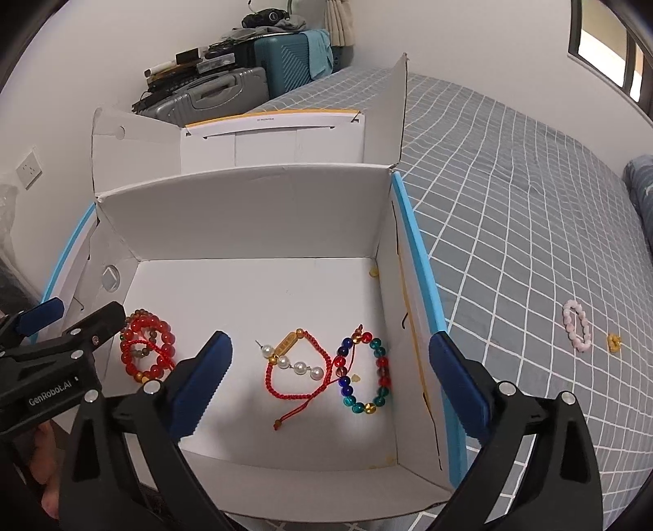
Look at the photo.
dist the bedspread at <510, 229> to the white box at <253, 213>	388 millimetres
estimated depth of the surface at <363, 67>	863 millimetres
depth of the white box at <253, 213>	235 millimetres
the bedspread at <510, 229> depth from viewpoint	341 millimetres
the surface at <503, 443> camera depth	42 millimetres
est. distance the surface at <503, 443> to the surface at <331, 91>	955 millimetres
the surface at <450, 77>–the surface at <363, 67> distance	389 millimetres
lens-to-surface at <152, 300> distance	252 millimetres
